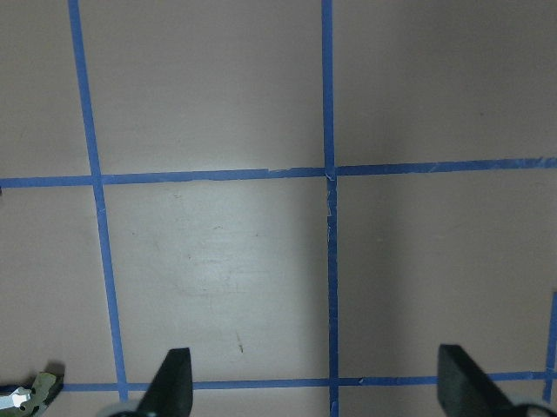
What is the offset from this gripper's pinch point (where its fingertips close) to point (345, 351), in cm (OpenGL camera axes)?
(5.9, -10.1, -29.1)

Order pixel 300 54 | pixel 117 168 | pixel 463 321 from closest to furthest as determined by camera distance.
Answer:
pixel 300 54, pixel 117 168, pixel 463 321

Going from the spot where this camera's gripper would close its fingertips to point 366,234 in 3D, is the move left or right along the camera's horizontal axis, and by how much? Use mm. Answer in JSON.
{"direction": "right", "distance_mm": 78}

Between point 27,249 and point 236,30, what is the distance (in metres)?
0.318

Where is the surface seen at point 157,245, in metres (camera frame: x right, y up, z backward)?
(-0.132, -0.038, -0.430)

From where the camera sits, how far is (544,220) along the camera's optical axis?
0.417 m

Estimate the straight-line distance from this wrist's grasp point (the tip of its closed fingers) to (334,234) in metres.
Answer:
0.270

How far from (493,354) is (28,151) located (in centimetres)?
54.4

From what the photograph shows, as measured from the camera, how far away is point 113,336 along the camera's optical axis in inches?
17.82

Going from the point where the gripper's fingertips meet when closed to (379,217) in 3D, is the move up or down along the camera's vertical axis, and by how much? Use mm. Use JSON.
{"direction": "up", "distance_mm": 50}

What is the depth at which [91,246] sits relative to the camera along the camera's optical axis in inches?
16.99

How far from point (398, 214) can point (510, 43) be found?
0.634ft

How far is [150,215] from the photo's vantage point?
424 millimetres

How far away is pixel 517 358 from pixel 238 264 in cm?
32.8

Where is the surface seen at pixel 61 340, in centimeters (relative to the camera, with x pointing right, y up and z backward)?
(-24.8, -14.8, -45.4)

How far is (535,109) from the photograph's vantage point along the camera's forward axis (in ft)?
1.296

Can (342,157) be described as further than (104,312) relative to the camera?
No

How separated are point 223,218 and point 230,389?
0.663 ft

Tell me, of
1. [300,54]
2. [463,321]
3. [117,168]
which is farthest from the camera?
[463,321]

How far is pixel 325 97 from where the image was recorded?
39.7 centimetres

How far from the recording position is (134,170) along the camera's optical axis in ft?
1.361

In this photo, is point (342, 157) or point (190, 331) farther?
point (190, 331)

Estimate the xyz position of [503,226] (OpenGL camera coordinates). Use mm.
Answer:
(231, -17, -419)

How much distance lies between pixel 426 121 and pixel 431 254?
13.8cm

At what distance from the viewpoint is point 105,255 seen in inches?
17.08

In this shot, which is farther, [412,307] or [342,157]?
[412,307]

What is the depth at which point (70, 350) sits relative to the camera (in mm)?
457
